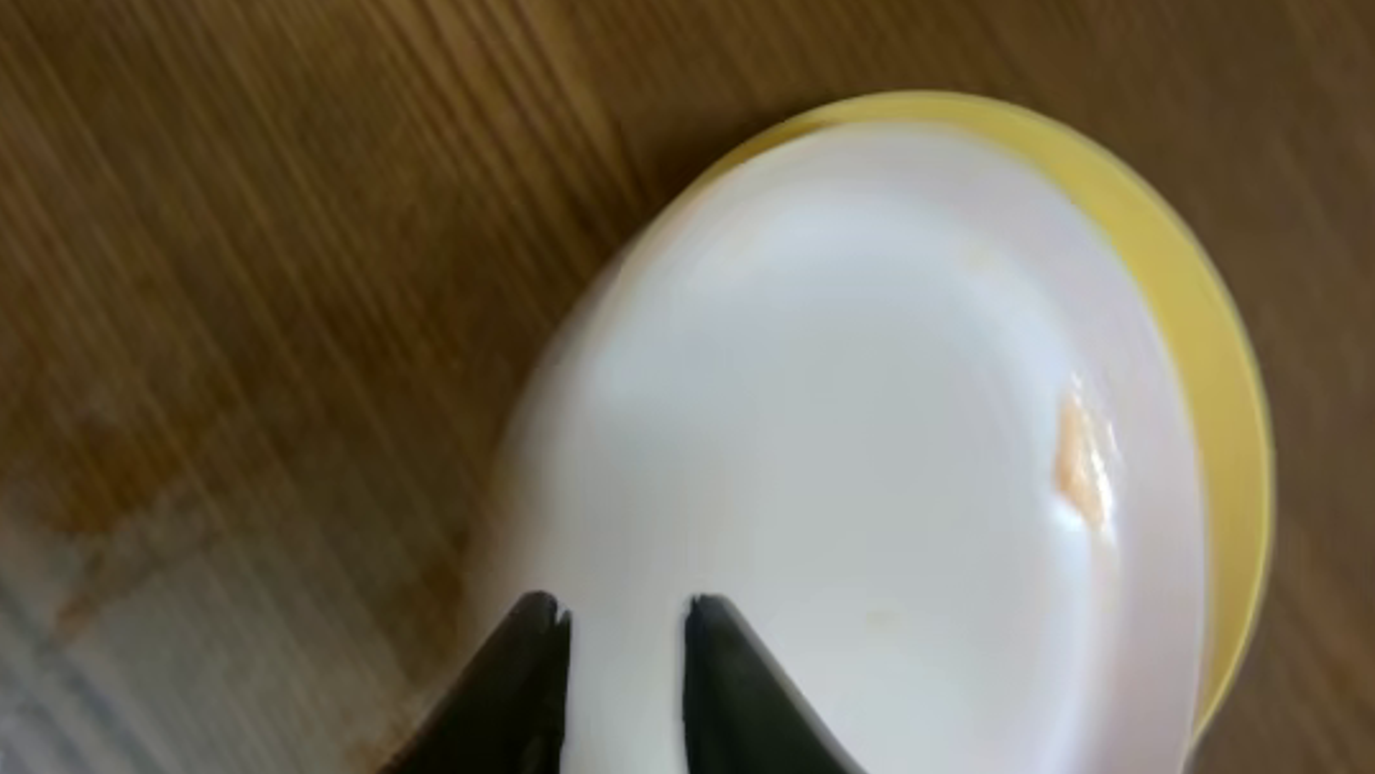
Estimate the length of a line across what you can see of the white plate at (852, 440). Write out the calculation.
True size ≈ 17.7 cm
Opposite edges: (514, 459), (1194, 459)
Size in the image = 1194 - 514 = 680 px
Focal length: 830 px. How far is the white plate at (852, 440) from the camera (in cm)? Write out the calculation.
Depth = focal length * true size / size in the image = 830 * 17.7 / 680 = 21.6 cm
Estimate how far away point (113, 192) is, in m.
0.193
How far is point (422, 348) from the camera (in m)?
0.205
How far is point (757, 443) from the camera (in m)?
0.208
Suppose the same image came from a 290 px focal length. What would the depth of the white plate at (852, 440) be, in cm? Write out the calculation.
Depth = focal length * true size / size in the image = 290 * 17.7 / 680 = 7.5 cm
